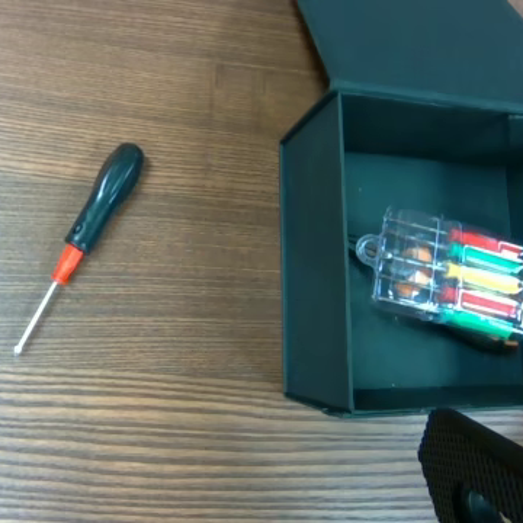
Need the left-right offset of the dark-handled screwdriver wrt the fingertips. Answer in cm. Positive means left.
5.2
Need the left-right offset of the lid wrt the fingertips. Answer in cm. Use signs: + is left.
-16.4
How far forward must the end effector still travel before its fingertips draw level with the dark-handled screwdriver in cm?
21.5
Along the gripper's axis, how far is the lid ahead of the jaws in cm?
27.0
